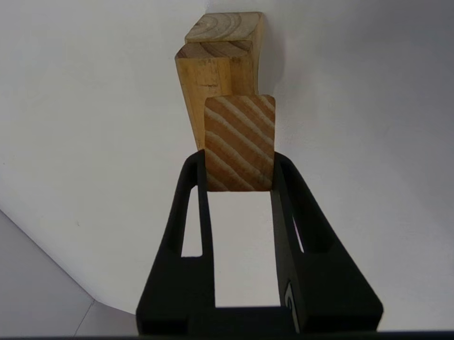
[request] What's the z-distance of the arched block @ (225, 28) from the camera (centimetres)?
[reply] About 13.0 centimetres from the camera.
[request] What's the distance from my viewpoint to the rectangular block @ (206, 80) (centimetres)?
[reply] Roughly 12.1 centimetres.
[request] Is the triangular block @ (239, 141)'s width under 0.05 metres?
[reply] Yep.
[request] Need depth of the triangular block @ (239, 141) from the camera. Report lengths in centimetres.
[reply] Somewhere near 10.7 centimetres.
